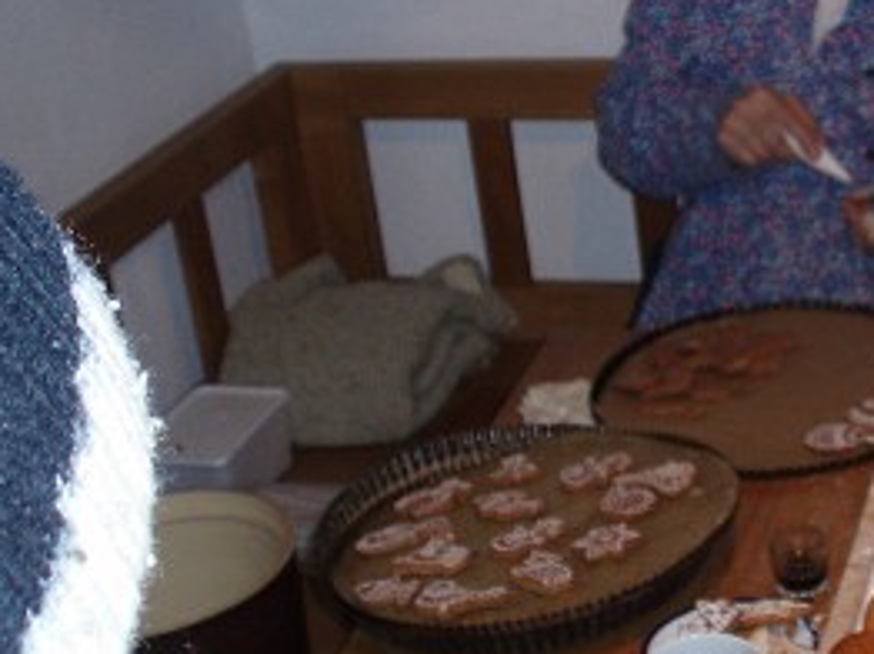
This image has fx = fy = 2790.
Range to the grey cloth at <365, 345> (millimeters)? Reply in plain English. From where the picture was taken, the grey cloth at <365, 345> is about 2639 mm away.
